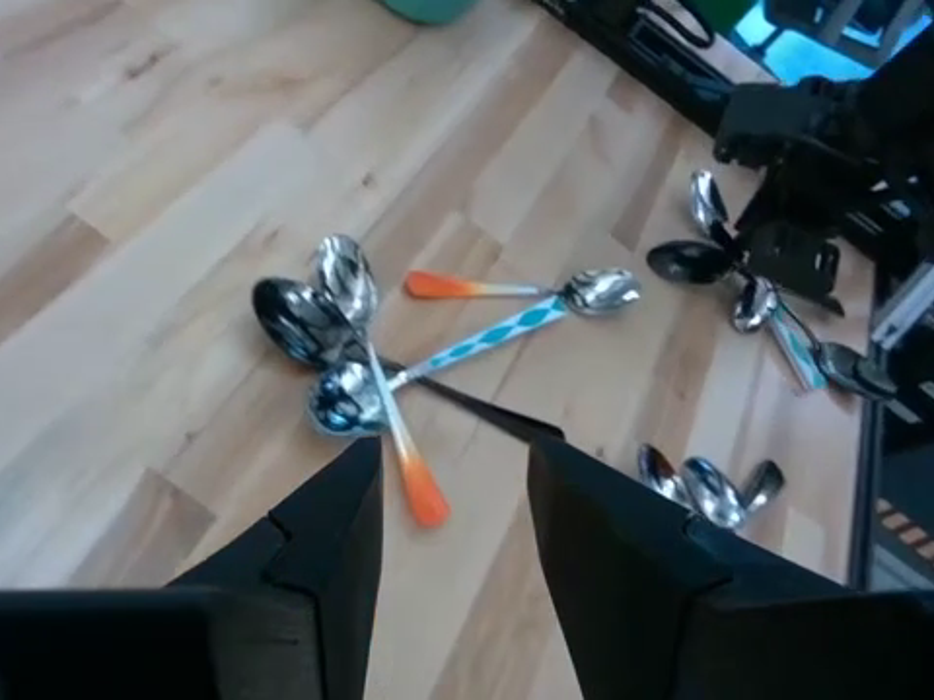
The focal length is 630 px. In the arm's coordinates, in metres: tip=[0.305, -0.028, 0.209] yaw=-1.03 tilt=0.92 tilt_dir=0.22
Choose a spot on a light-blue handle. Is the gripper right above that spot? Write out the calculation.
Light-blue handle: at (545, 312)
Going straight down, the gripper lands at: (241, 610)
Gap right in the picture ≈ 0.175 m
Gap up in the picture ≈ 0.192 m
Picture right, in the arm's axes = (cos(yaw), sin(yaw)) = (cos(-1.03), sin(-1.03)) = (0.515, -0.857)
Picture up, in the arm's axes = (-sin(yaw), cos(yaw)) = (0.857, 0.515)
Move = gap right × picture right + gap up × picture up = 0.175 × (0.515, -0.857) + 0.192 × (0.857, 0.515) = (0.255, -0.051) m
Target = tip + move = (0.305, -0.028) + (0.255, -0.051) = (0.560, -0.079) m
Distance to move = √(0.255² + (-0.051)²) = 0.260 m
Lined up (within 0.02 m)? 0.260 ≥ 0.02, so no
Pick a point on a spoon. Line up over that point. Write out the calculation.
Spoon: at (598, 290)
Going straight down, the gripper lands at: (241, 610)
Gap right in the picture ≈ 0.211 m
Gap up in the picture ≈ 0.212 m
Picture right, in the arm's axes = (cos(yaw), sin(yaw)) = (cos(-1.03), sin(-1.03)) = (0.515, -0.857)
Picture up, in the arm's axes = (-sin(yaw), cos(yaw)) = (0.857, 0.515)
Move = gap right × picture right + gap up × picture up = 0.211 × (0.515, -0.857) + 0.212 × (0.857, 0.515) = (0.290, -0.072) m
Target = tip + move = (0.305, -0.028) + (0.290, -0.072) = (0.595, -0.100) m
Distance to move = √(0.290² + (-0.072)²) = 0.299 m
Already lined up (within 0.02 m)? 0.299 ≥ 0.02, so no
